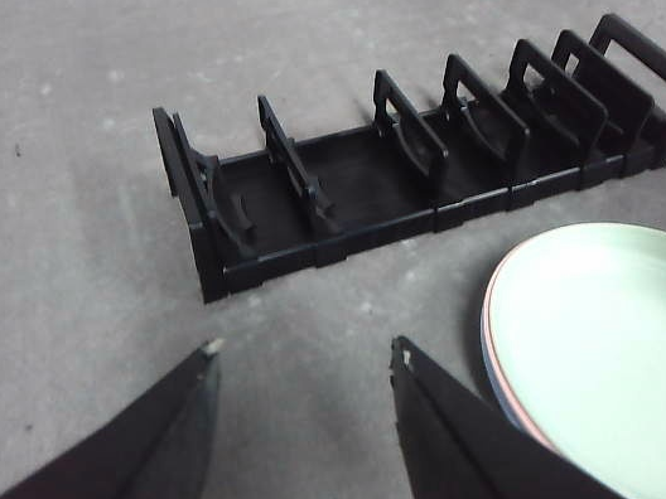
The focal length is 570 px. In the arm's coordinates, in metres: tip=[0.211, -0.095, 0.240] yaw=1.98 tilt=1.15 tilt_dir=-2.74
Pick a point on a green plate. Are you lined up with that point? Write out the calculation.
Green plate: at (614, 347)
Going straight down, the gripper lands: below the picture
Offset right in the picture ≈ 0.198 m
Offset up in the picture ≈ 0.139 m
Picture right, in the arm's axes = (cos(yaw), sin(yaw)) = (cos(1.98), sin(1.98)) = (-0.398, 0.917)
Picture up, in the arm's axes = (-sin(yaw), cos(yaw)) = (-0.917, -0.398)
Move = offset right · picture right + offset up · picture up = 0.198 · (-0.398, 0.917) + 0.139 · (-0.917, -0.398) = (-0.206, 0.126) m
New position = tip + move = (0.211, -0.095) + (-0.206, 0.126) = (0.005, 0.031) m
Length of the move = √((-0.206)² + 0.126²) = 0.241 m
Lined up (within 0.02 m)? 0.241 ≥ 0.02, so no
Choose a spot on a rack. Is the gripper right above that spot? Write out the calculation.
Rack: at (425, 169)
Going straight down, the gripper lands: below the picture
Offset right in the picture ≈ 0.088 m
Offset up in the picture ≈ 0.261 m
Picture right, in the arm's axes = (cos(yaw), sin(yaw)) = (cos(1.98), sin(1.98)) = (-0.398, 0.917)
Picture up, in the arm's axes = (-sin(yaw), cos(yaw)) = (-0.917, -0.398)
Move = offset right · picture right + offset up · picture up = 0.088 · (-0.398, 0.917) + 0.261 · (-0.917, -0.398) = (-0.274, -0.023) m
New position = tip + move = (0.211, -0.095) + (-0.274, -0.023) = (-0.063, -0.118) m
Length of the move = √((-0.274)² + (-0.023)²) = 0.275 m
Lined up (within 0.02 m)? 0.275 ≥ 0.02, so no
